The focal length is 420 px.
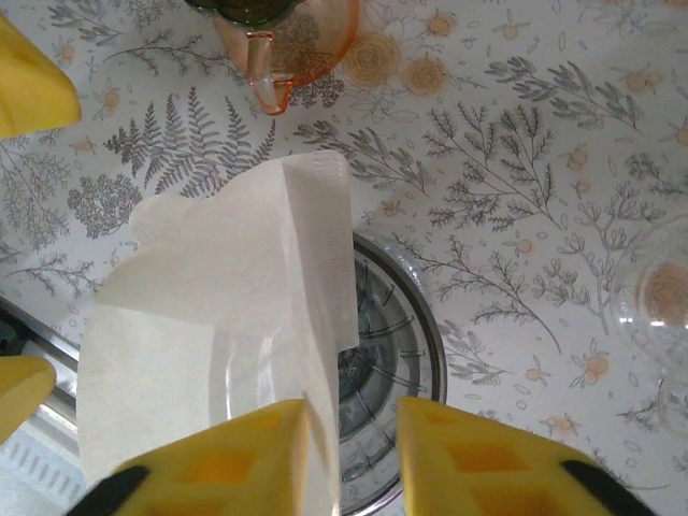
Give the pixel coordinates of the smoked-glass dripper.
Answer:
(400, 355)

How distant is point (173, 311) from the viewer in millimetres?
122

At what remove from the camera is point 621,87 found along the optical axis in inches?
10.96

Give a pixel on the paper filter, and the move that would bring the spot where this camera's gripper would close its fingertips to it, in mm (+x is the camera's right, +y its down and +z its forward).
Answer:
[215,323], offset (-42, -16, 35)

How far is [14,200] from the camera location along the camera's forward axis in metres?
0.355

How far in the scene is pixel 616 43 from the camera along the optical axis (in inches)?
10.96

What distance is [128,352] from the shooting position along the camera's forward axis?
120 mm

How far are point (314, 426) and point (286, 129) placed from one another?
0.867 ft

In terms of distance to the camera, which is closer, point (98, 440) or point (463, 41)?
point (98, 440)

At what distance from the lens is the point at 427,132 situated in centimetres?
29.9

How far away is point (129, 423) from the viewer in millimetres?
123

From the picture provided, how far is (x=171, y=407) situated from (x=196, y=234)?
0.059m

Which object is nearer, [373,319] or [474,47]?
[373,319]

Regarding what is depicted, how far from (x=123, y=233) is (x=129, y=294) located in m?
0.258

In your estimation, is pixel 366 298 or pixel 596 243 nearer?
pixel 366 298

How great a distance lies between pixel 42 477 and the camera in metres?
0.355

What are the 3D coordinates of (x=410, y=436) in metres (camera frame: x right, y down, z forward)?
(0.012, 0.033, 0.078)

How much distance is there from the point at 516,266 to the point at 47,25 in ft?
1.386

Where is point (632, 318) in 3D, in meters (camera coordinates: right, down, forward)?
(0.192, 0.041, 0.279)
